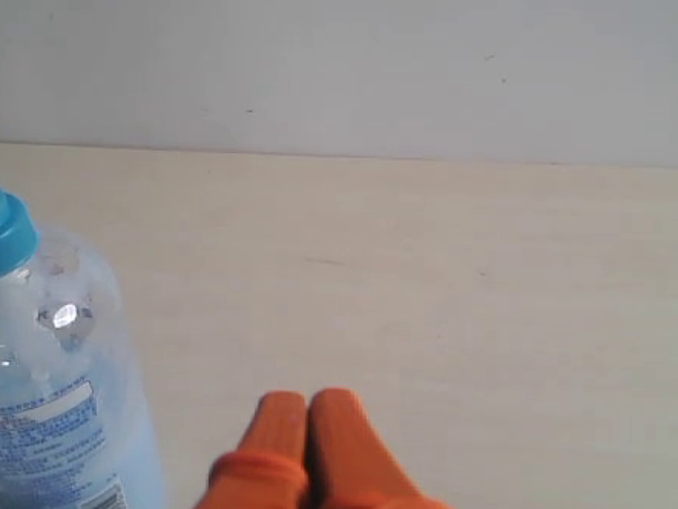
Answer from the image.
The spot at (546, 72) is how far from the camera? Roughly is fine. approx. 61 centimetres
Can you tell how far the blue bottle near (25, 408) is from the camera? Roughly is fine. approx. 29 centimetres
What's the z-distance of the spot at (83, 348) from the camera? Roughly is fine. approx. 30 centimetres
